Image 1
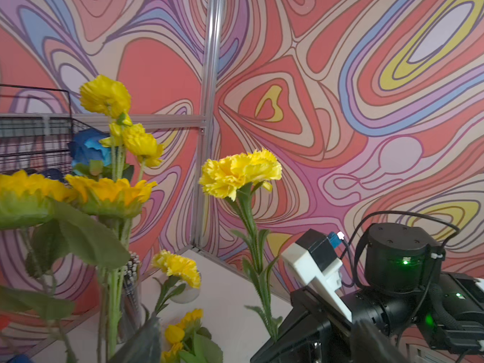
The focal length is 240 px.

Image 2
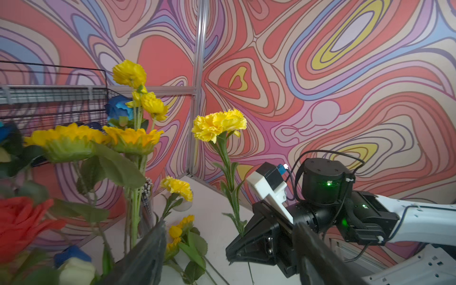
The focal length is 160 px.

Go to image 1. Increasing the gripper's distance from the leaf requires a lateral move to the right.
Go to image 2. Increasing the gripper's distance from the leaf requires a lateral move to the right.
